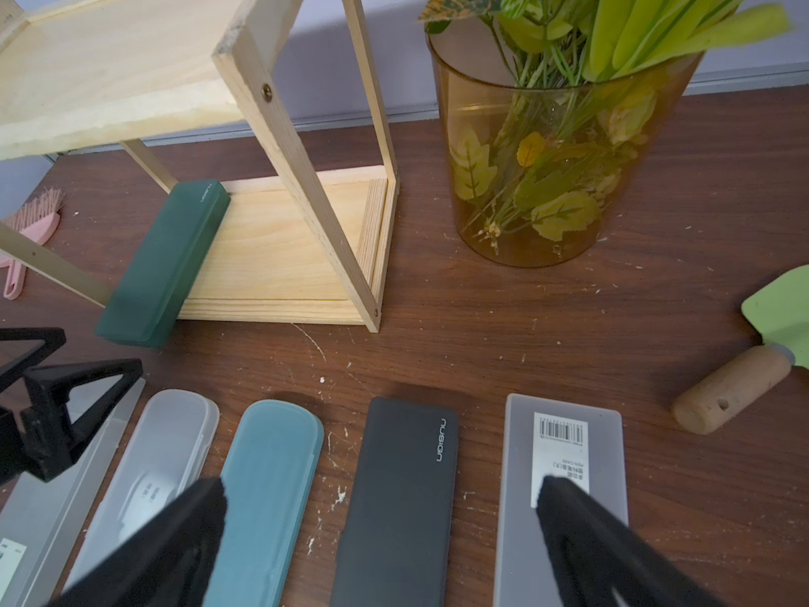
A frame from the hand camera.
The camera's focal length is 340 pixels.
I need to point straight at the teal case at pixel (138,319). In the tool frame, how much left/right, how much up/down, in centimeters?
It's 24.0 cm left and 8.5 cm down in the gripper's frame.
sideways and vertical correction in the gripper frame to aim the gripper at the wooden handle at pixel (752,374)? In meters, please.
Shift 0.245 m right and 0.045 m down.
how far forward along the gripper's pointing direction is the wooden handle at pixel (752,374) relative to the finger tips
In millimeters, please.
The wooden handle at pixel (752,374): 114 mm.
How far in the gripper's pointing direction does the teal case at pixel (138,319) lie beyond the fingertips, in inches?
9.8 in along the approach axis.
